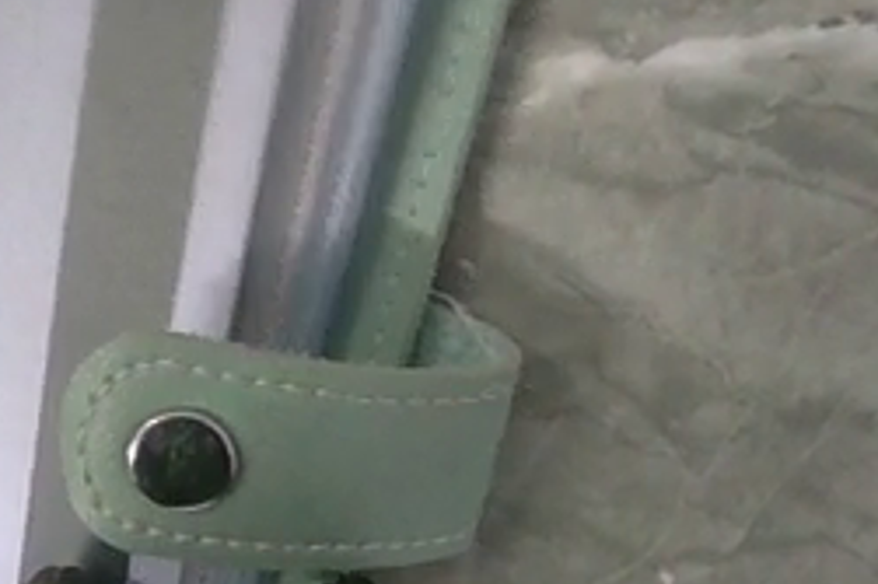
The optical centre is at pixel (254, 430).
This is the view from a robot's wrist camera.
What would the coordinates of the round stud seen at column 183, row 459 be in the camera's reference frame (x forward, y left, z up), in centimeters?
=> [12.5, 0.6, -0.3]
